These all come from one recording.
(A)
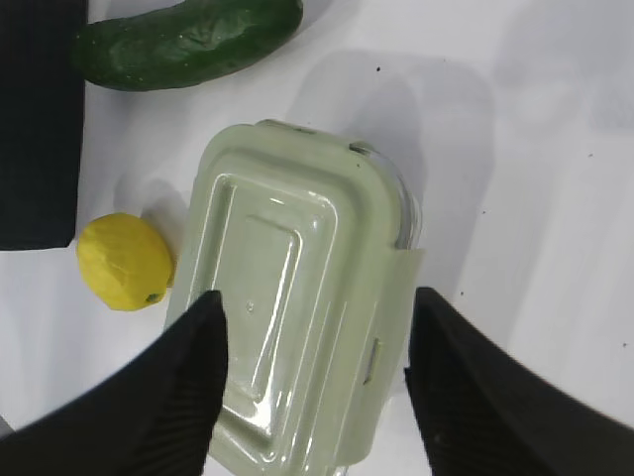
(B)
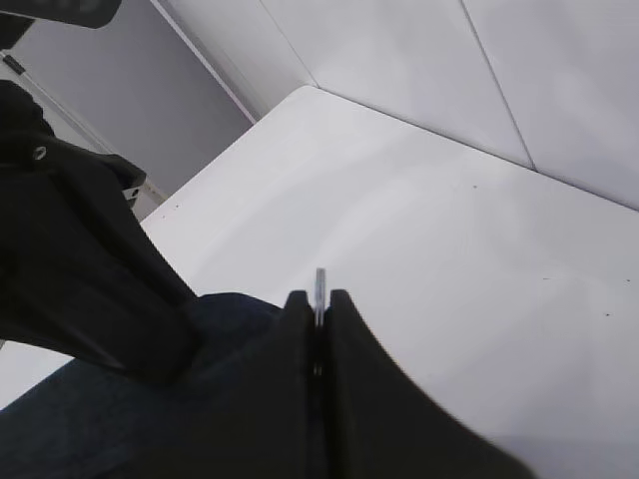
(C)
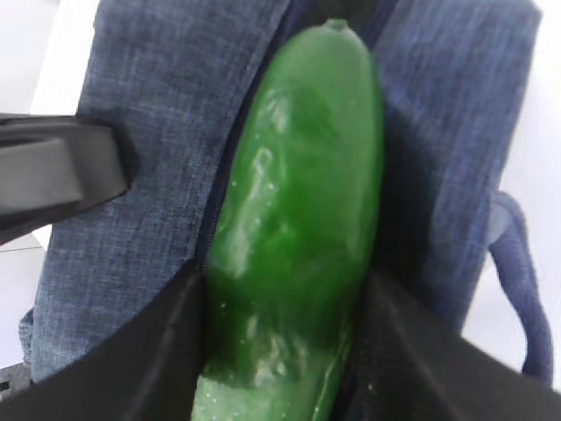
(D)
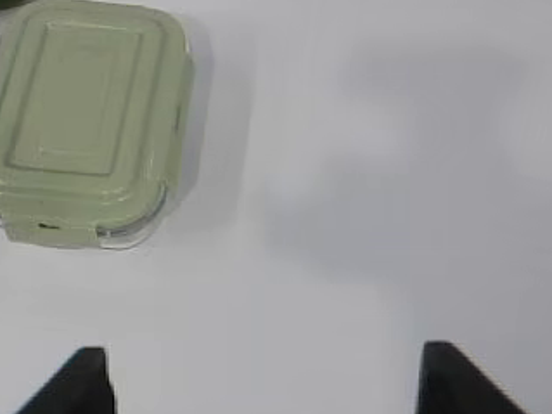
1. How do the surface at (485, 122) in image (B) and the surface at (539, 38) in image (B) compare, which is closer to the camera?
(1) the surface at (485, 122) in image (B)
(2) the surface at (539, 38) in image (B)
(2) the surface at (539, 38) in image (B)
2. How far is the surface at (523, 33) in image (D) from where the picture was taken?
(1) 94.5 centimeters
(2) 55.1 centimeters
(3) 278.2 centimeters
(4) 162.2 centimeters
(2) 55.1 centimeters
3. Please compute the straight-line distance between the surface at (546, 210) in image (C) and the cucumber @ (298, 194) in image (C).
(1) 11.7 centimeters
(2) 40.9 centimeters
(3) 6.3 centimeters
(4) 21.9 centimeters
(4) 21.9 centimeters
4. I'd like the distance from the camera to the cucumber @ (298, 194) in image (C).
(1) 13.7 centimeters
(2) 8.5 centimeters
(2) 8.5 centimeters
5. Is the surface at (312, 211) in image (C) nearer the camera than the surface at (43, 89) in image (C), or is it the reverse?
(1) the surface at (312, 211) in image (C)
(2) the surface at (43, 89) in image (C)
(1) the surface at (312, 211) in image (C)
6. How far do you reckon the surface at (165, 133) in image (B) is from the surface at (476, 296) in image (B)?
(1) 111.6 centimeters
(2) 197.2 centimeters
(1) 111.6 centimeters
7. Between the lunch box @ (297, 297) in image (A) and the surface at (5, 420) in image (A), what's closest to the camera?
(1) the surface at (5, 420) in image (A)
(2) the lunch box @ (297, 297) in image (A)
(2) the lunch box @ (297, 297) in image (A)
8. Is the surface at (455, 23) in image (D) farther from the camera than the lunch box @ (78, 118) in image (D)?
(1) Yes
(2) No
(1) Yes
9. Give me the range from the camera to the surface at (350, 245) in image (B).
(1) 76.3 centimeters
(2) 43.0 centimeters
(2) 43.0 centimeters
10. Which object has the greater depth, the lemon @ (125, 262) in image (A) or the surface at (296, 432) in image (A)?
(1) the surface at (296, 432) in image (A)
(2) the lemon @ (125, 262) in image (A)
(2) the lemon @ (125, 262) in image (A)
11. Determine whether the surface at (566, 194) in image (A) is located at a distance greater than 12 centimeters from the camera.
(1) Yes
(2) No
(1) Yes
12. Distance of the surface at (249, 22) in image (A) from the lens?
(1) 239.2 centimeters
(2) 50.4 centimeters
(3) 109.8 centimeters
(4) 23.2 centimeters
(4) 23.2 centimeters
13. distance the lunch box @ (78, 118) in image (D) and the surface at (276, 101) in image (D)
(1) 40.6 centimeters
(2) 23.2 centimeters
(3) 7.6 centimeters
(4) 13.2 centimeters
(4) 13.2 centimeters
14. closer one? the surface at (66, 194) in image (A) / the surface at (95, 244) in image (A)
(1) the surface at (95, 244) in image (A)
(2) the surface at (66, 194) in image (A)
(1) the surface at (95, 244) in image (A)
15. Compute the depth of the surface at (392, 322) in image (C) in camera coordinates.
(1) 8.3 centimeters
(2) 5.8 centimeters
(1) 8.3 centimeters
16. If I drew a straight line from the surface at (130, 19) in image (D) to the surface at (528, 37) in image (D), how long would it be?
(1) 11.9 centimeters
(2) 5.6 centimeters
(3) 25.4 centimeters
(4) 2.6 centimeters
(3) 25.4 centimeters
